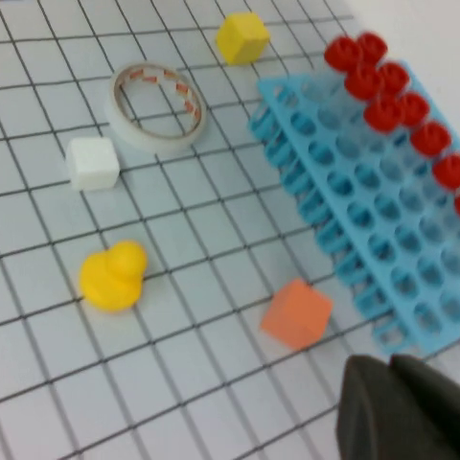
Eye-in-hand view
Operator: To get the yellow duck over to the rack at 385,231, would it have to go right or left in the image?
Robot: right
Operator: When the orange cube at 296,312 is moved to the rack at 385,231, is the motion up or down in the image?
Robot: up
Operator: From what you can see, is the orange cube at 296,312 too wide to fit between fingers opened to 1 in? Write 1 for yes and 0 for no.
Robot: 1
Operator: With the orange cube at 296,312 as the goal, is the required motion of the rack at 385,231 to the left or to the right in the image?
Robot: left
